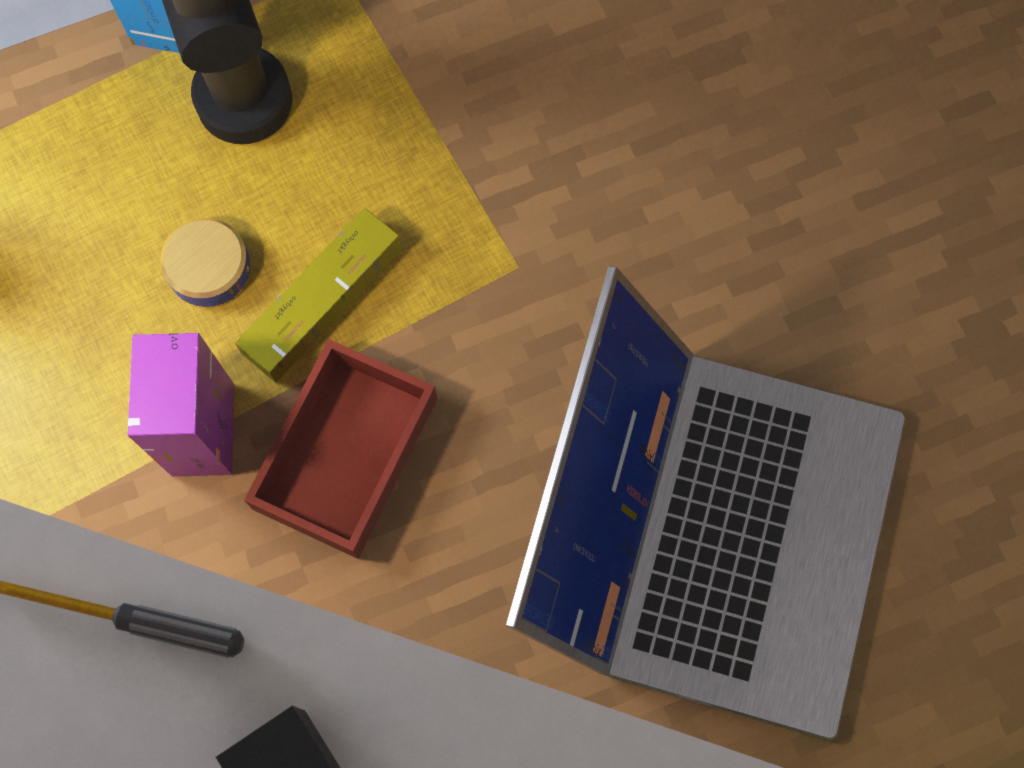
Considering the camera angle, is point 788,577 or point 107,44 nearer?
point 788,577

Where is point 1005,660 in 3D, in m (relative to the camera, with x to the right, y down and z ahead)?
(0.461, 0.258, 1.322)

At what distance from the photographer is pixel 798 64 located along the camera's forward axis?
4.906ft

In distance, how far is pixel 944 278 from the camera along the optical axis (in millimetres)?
1428

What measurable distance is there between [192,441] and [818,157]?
2.295ft

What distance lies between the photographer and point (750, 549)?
133.9 centimetres

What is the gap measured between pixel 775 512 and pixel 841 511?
63 mm

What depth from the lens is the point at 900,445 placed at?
1369 mm

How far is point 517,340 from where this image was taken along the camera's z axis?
55.54 inches

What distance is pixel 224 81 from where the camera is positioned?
1.38m

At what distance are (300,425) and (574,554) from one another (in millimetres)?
317

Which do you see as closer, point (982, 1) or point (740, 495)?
point (740, 495)

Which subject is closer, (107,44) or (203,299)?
(203,299)

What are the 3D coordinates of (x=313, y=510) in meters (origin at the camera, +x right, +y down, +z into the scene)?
(-0.191, 0.122, 1.360)

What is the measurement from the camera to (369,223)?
1.41 metres

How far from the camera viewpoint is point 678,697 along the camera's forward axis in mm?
1310

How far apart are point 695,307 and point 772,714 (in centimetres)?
40.3
